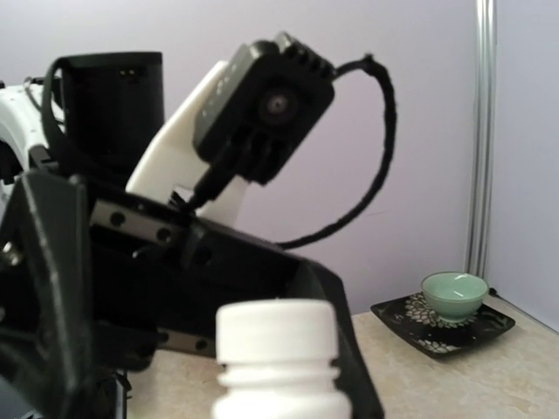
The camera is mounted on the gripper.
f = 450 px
**Which is the more distant of the surface at (57,348) and the surface at (273,29)?**
the surface at (273,29)

**How far apart are the surface at (272,299) and the surface at (217,231) in real space, point to point in meters?**
0.04 m

**What is the range offset of the surface at (272,299) behind the surface at (59,388) in meters?**
0.11 m

**What's the distance from my viewpoint to the surface at (76,35) in meters?**
0.61 m

**If I'm looking through this camera, how far away is the surface at (217,231) in meters?**
0.17 m

